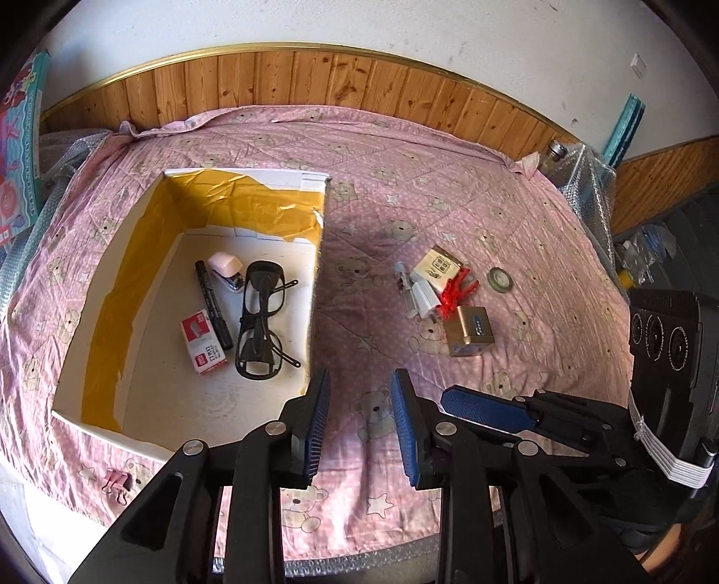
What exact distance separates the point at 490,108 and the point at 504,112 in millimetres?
53

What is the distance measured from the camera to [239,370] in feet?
0.852

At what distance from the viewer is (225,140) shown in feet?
1.596

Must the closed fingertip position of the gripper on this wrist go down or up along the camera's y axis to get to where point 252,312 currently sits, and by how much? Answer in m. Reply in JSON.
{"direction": "up", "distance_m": 0.025}

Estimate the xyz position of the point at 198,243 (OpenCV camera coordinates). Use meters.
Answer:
(-0.234, -0.090, 0.348)

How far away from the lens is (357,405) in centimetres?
28.3

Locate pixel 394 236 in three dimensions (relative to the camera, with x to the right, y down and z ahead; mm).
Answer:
(55, -109, 428)

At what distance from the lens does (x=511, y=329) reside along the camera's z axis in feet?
1.260

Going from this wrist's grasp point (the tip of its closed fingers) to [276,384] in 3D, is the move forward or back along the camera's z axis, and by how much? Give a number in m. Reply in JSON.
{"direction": "forward", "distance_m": 0.149}

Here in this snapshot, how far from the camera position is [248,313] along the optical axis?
304 mm

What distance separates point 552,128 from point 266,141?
0.885 metres

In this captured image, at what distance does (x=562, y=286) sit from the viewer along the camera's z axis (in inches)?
18.62

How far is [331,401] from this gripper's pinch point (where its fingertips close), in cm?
16.8

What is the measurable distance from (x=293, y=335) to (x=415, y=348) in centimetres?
14.9

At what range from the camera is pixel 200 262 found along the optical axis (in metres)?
0.324

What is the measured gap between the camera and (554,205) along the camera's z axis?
0.655 m

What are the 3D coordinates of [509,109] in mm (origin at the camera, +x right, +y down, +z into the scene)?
(444, -577, 573)

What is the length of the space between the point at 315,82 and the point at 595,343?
861 millimetres

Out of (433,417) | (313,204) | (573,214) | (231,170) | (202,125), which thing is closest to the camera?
(433,417)

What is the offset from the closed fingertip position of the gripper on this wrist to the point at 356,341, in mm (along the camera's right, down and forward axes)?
(-3, 8, 195)

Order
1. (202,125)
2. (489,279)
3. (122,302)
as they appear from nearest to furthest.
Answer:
(122,302) < (489,279) < (202,125)

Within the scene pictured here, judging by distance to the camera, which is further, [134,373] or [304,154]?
[304,154]

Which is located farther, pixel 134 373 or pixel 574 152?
pixel 574 152

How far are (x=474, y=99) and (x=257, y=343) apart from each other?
31.29 inches

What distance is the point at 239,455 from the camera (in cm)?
6.4

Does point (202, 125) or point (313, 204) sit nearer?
point (313, 204)

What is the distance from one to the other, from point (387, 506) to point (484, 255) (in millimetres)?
423
